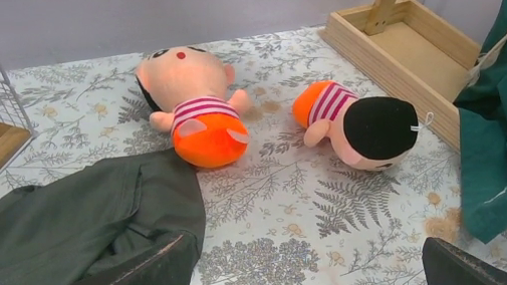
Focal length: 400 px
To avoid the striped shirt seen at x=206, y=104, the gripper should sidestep right.
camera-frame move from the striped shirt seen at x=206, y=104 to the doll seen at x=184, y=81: 1.0 in left, 1.1 in up and 0.1 in forward
